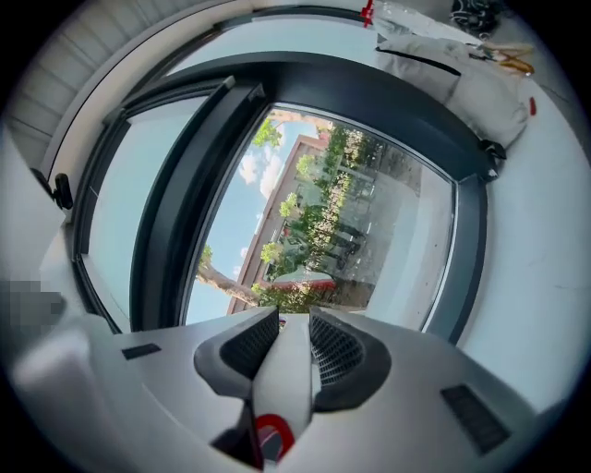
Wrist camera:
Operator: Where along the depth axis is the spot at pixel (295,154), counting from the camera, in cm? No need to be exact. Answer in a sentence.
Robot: The camera is separated from the spot at pixel (295,154) by 31 cm.
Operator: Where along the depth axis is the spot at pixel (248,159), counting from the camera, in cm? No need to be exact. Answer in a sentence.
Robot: The camera is separated from the spot at pixel (248,159) by 31 cm.
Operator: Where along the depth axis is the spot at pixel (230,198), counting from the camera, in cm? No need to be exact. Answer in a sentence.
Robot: The camera is separated from the spot at pixel (230,198) by 31 cm.
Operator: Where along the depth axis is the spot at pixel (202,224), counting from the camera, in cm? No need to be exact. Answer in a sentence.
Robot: The camera is separated from the spot at pixel (202,224) by 27 cm.
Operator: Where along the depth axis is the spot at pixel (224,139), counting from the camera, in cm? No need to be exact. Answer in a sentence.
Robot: The camera is separated from the spot at pixel (224,139) by 26 cm.
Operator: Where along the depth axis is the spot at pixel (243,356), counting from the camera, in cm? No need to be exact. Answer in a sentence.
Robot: The camera is separated from the spot at pixel (243,356) by 6 cm.
